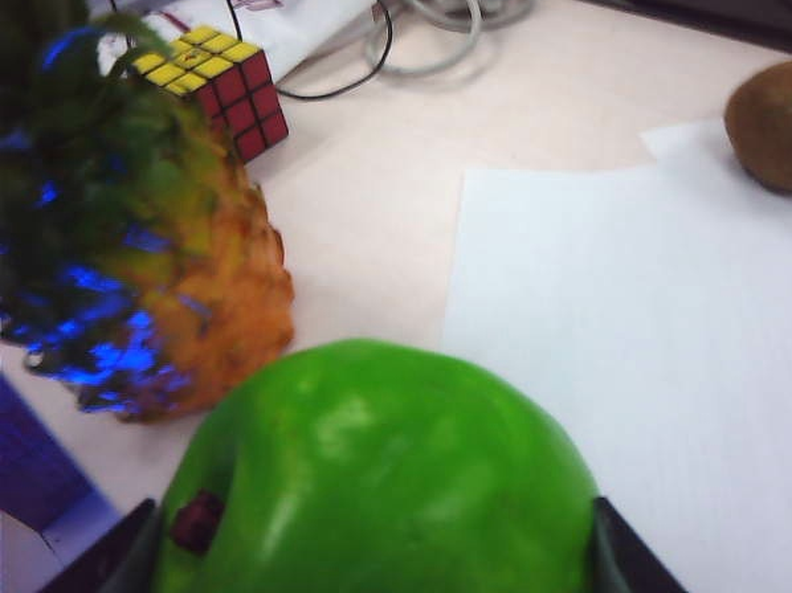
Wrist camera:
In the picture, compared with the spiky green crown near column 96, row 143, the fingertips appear lower.
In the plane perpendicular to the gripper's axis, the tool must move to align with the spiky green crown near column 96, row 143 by 0.086 meters left and 0.025 meters up.
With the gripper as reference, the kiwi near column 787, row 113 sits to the right.
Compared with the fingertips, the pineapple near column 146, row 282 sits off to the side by 0.078 meters left.
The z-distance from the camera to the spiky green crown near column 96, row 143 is 0.167 meters.
